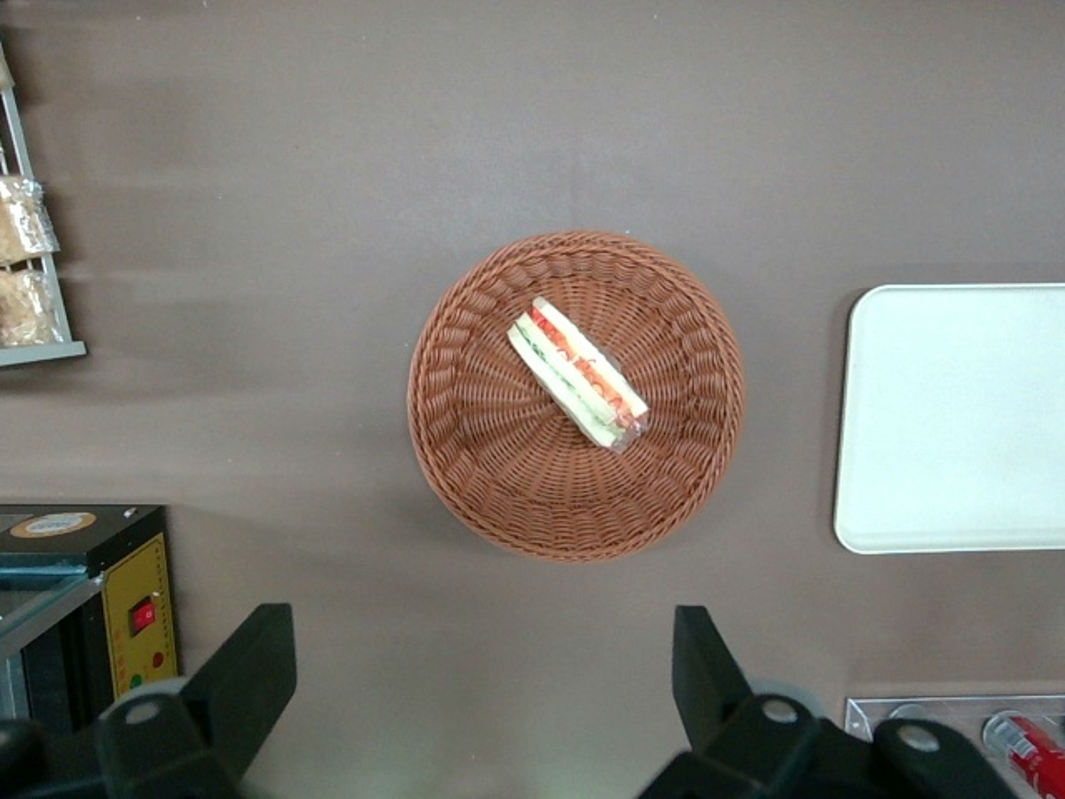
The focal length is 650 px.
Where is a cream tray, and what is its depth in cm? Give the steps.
Pixel: (956, 418)
Edges: (949, 285), (949, 551)
Size in the image = 551 - 285 = 266 px
Physical size ≈ 26.7 cm
Depth = focal length * physical size / size in the image = 650 * 26.7 / 266 = 65.2 cm
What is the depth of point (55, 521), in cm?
57.1
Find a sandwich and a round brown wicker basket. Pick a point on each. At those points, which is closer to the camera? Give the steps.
Sandwich: at (573, 373), depth ≈ 51.7 cm
Round brown wicker basket: at (473, 466), depth ≈ 60.8 cm
Comparison: 51.7 < 60.8
Answer: sandwich
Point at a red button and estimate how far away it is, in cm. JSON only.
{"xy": [143, 615], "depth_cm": 58.1}
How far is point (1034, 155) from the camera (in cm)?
58.6
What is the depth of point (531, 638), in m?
0.66
